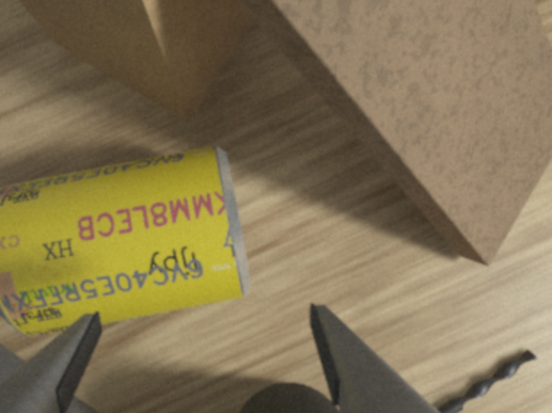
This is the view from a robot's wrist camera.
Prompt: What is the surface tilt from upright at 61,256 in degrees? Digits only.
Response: 82

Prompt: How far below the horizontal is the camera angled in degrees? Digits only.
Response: 81

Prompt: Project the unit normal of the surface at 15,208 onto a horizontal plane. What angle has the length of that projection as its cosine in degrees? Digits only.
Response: 57

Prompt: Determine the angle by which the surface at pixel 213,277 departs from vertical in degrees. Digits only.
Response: 48

